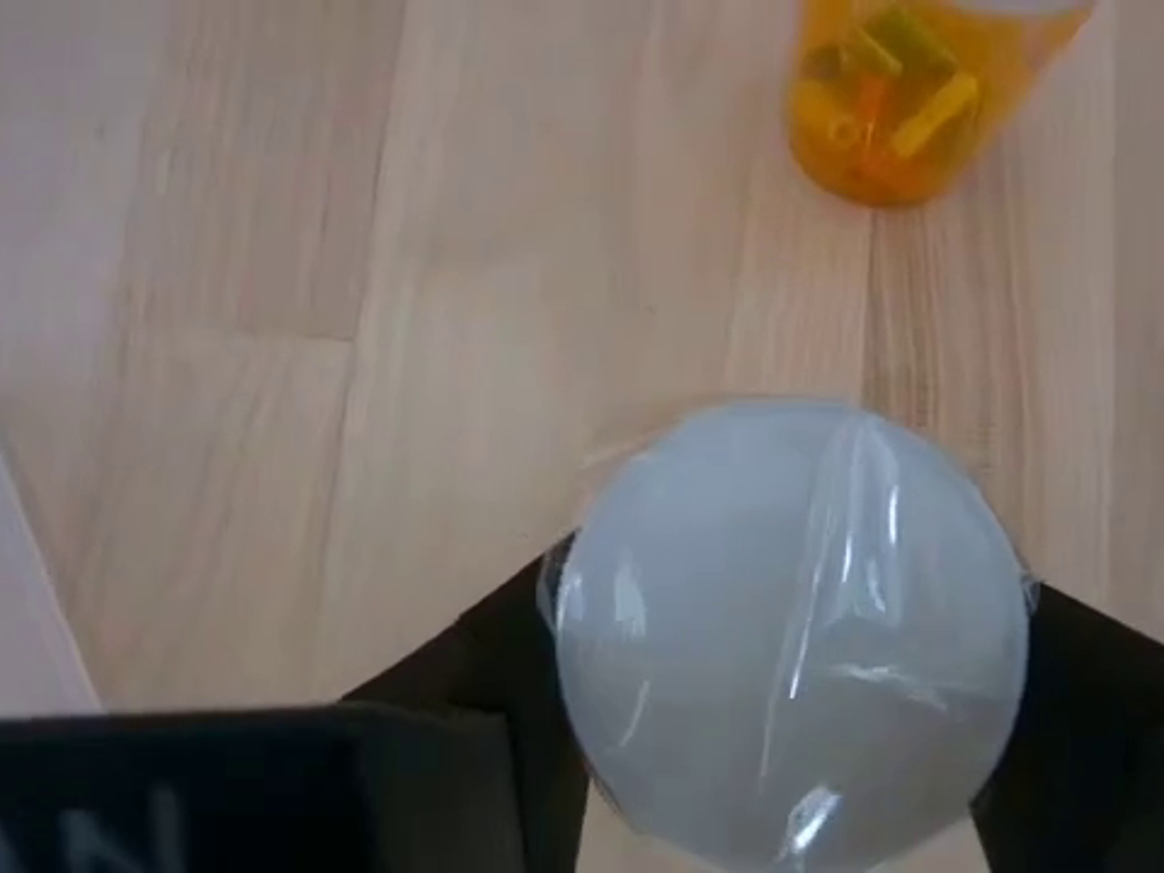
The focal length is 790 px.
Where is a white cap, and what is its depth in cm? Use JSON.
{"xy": [791, 634], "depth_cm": 7.5}
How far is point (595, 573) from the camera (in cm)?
7.8
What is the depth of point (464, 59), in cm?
16.4
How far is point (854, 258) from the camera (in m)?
0.16
